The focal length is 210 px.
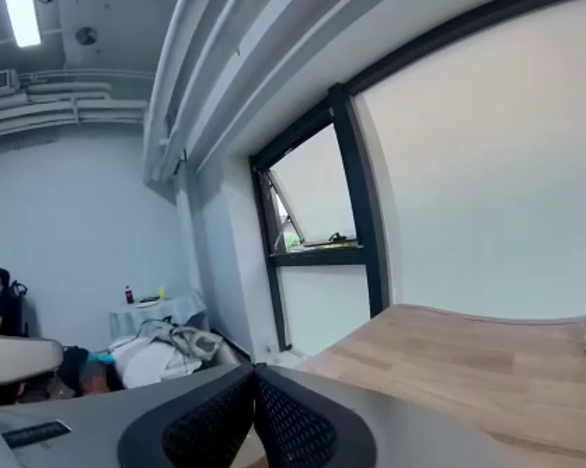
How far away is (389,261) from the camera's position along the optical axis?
1.017 m

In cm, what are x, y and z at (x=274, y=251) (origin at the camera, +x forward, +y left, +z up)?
(167.0, 14.9, -13.8)

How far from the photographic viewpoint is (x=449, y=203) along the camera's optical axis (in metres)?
0.802

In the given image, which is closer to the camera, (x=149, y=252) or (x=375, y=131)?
(x=375, y=131)

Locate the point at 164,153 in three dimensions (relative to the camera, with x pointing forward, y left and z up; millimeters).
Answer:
(1609, 1098, 739)

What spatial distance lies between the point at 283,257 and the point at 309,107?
101.6cm

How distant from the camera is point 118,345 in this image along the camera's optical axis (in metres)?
0.719

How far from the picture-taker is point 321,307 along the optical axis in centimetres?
136.0

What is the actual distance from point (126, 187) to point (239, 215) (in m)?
1.456

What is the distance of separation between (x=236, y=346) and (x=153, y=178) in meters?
1.996

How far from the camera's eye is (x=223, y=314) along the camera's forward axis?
1.923m

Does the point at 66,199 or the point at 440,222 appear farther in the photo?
the point at 66,199

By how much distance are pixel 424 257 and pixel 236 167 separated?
1416mm

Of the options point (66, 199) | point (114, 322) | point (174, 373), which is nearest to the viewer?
point (174, 373)

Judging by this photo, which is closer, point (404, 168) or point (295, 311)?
point (404, 168)

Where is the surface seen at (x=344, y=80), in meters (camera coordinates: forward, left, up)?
(0.995, -0.284, 0.796)

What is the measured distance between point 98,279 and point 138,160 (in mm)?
1394

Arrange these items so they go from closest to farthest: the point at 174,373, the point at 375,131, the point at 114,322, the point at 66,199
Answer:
the point at 174,373 → the point at 375,131 → the point at 114,322 → the point at 66,199

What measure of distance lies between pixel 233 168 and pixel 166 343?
52.26 inches

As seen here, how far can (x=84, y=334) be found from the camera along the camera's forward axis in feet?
4.460

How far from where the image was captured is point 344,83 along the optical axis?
3.341 feet

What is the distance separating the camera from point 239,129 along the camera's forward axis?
52.10 inches

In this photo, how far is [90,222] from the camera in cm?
158.3
